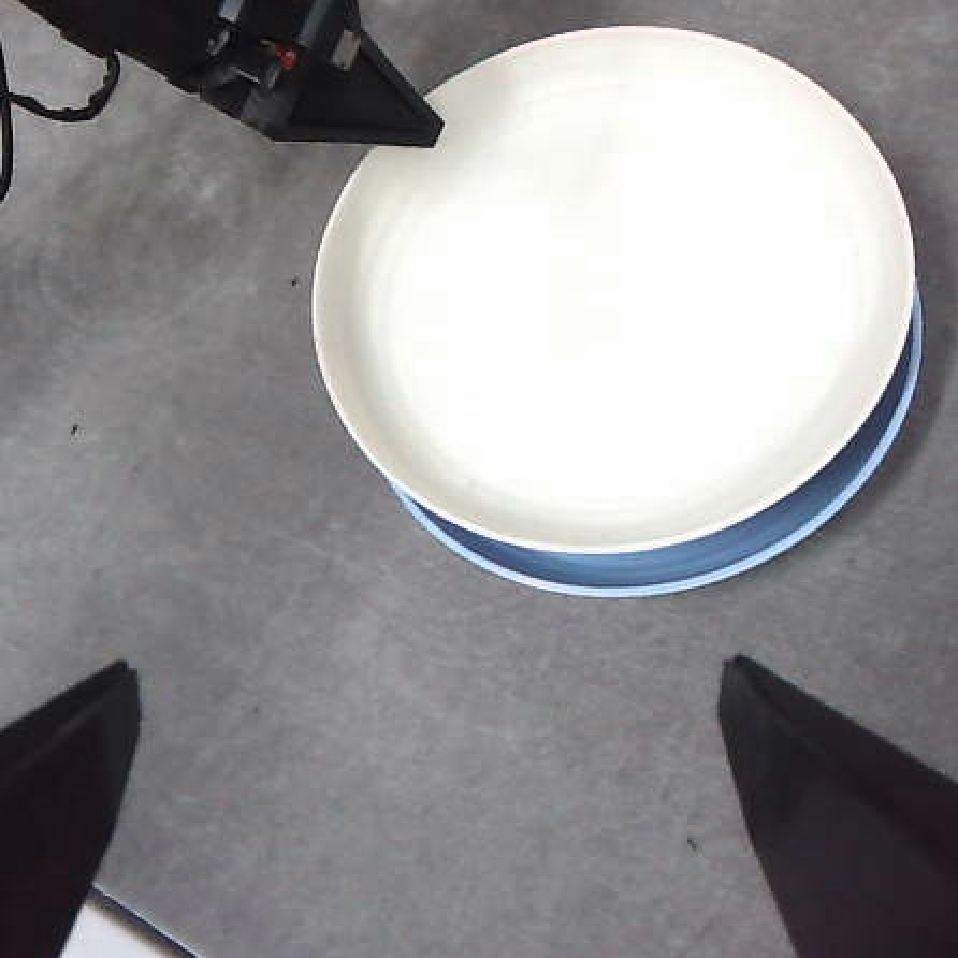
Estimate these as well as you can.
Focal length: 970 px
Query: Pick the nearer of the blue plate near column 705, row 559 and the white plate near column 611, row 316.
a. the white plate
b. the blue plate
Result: b
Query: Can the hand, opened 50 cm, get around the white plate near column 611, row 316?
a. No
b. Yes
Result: b
